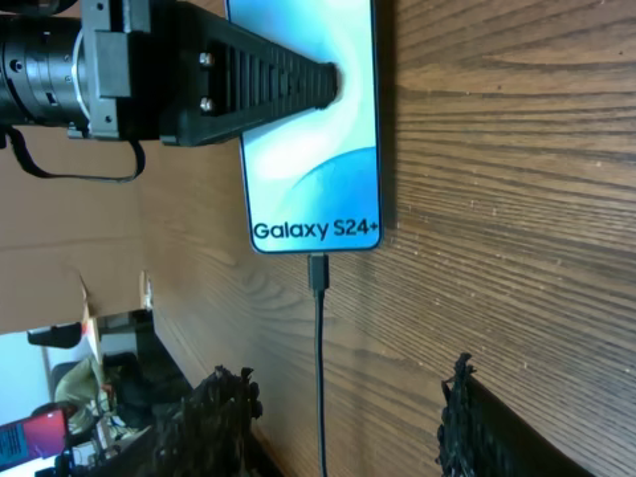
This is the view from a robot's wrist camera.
With respect to the gripper tips, the lateral displacement of the phone at pixel (x=309, y=154) is 23mm to the left.
Relative to where the jaws point in the wrist view, the phone at pixel (x=309, y=154) is 16mm up.
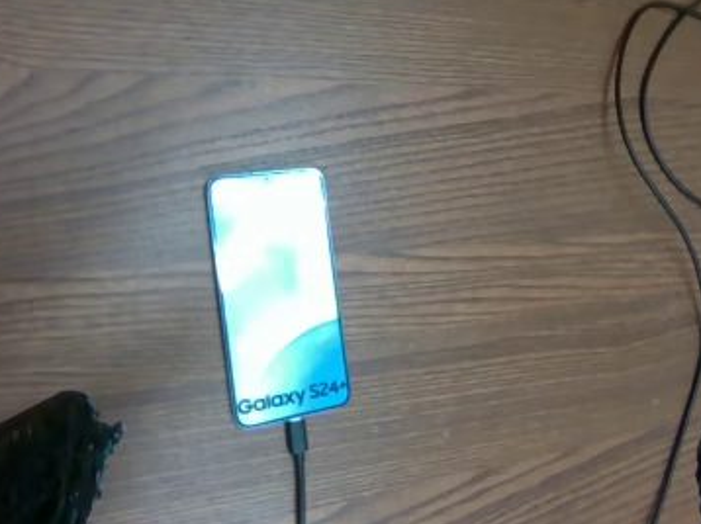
With respect to the gripper tips, the lateral displacement of the phone at pixel (x=267, y=204) is 92mm to the left.
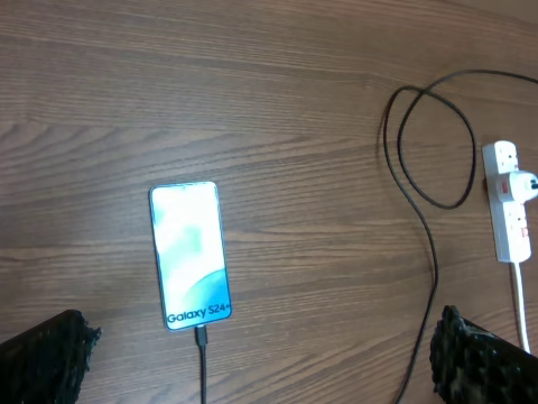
With respect to the gripper tips, the lateral displacement of the phone at pixel (x=184, y=202) is 92mm to the left.
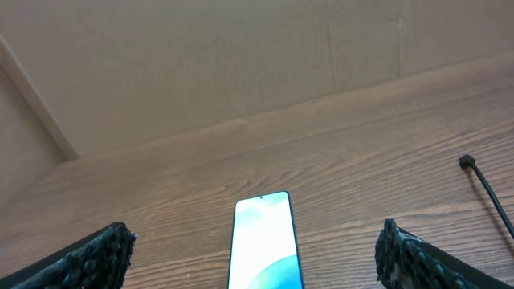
With respect to the gripper tips, the lateral displacement of the phone at pixel (x=265, y=268) is 8mm to the right.
